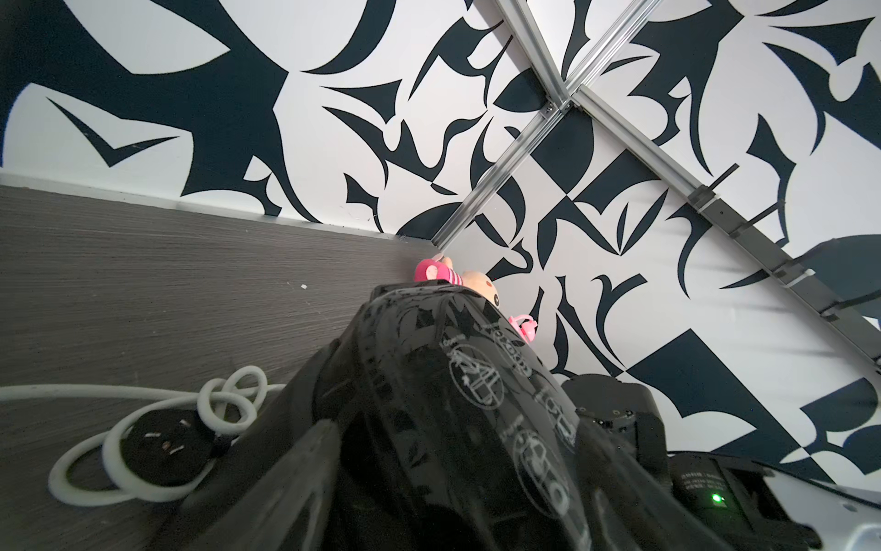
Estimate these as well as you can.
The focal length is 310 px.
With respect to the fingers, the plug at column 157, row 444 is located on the left.
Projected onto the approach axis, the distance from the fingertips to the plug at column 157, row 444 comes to 0.068 metres.
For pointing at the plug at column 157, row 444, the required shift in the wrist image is down.
